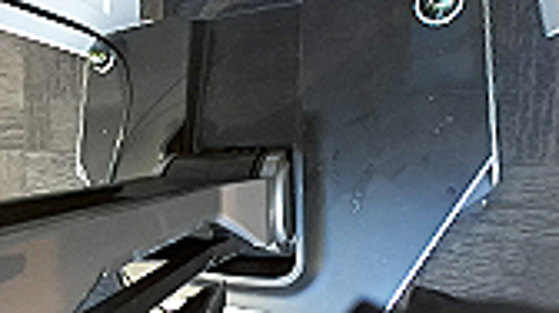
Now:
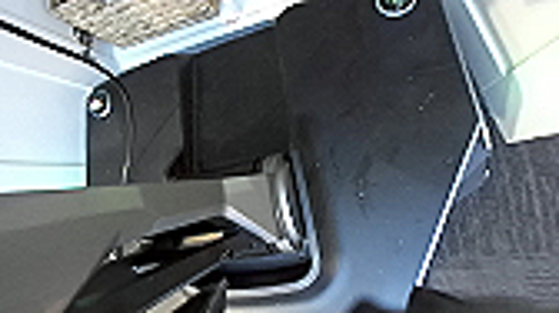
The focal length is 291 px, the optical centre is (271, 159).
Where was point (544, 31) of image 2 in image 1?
out of view
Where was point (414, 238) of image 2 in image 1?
[399, 257]
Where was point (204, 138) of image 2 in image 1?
[208, 114]
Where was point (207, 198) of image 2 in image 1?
[202, 208]
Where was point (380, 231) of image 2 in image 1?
[368, 245]
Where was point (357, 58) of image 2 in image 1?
[381, 62]
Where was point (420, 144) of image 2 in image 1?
[426, 168]
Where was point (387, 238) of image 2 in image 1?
[373, 252]
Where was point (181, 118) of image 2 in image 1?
[186, 89]
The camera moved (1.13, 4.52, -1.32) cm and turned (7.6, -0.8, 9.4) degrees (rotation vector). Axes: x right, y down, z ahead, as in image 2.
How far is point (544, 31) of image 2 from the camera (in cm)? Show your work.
In image 1: out of view, so can't triangulate
Depth by eye: about 34.7 cm
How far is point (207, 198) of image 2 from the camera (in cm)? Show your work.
In image 1: (202, 208)
Lens distortion: small
With the camera's turn undone = (202, 208) rotated by (-7.6, 0.8, -9.4) degrees = (216, 259)
Shift in y = 259 - 198 = 61 px
Pixels from centre = 259 - 159 = 100 px
Depth = (focal length * move down - pixels from centre * move ahead) / shift = (291 * 4.52 - 100 * (-1.32)) / 61 = (1315.32 - (-132)) / 61 = 1447.32 / 61 = 23.7 cm
